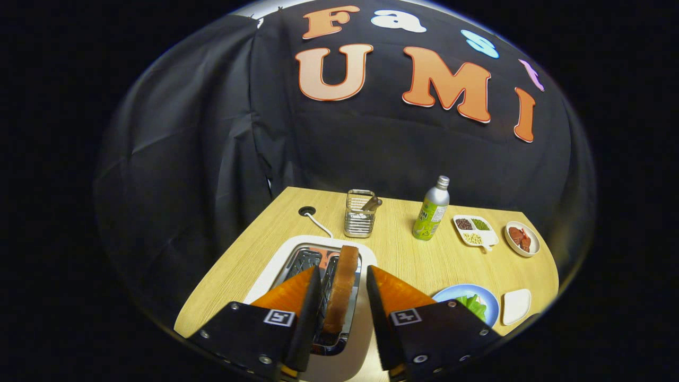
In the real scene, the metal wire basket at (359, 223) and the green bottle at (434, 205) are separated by 7.4in, point to point.
